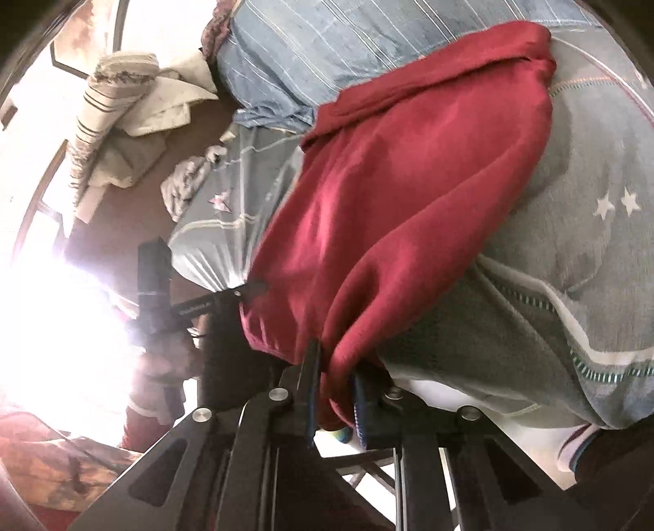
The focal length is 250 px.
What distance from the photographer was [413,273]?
10.3 centimetres

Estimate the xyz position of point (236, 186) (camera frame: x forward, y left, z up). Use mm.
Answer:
(504, 213, 214)

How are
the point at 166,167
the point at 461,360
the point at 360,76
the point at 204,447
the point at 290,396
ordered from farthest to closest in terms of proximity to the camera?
the point at 166,167
the point at 360,76
the point at 461,360
the point at 290,396
the point at 204,447

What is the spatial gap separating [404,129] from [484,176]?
0.135 metres

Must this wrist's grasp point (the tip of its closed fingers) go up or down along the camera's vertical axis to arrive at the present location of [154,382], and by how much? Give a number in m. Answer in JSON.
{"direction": "down", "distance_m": 0.066}

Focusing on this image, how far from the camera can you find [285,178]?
438 millimetres

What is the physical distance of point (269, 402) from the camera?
77 millimetres

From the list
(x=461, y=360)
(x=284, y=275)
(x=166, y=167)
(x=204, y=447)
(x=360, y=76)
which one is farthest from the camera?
(x=166, y=167)

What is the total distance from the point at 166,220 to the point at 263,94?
479 mm

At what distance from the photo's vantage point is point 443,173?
0.499 ft

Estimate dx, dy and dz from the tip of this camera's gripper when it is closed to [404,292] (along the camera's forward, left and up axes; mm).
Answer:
(-26, -29, 32)

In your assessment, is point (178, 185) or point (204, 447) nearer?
point (204, 447)

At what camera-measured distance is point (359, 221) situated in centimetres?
20.1

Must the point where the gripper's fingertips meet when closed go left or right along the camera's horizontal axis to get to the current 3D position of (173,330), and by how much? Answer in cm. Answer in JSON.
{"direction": "left", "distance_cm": 16.7}

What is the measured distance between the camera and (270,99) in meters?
0.572

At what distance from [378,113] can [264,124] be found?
1.496 feet

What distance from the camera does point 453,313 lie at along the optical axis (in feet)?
0.419

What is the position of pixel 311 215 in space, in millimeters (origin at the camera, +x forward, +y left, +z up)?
(270, 22, 73)

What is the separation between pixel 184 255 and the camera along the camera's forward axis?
1.771 ft

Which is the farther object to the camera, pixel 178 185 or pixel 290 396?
pixel 178 185

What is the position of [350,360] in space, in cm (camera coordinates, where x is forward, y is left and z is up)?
(10.6, -0.8, -3.4)

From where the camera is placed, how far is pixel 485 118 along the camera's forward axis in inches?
5.20

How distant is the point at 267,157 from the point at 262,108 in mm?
228

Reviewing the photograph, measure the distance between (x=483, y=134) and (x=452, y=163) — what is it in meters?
0.035

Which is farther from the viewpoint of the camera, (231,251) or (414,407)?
(231,251)

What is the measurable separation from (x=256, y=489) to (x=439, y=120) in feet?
0.831

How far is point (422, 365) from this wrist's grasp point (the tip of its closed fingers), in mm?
57
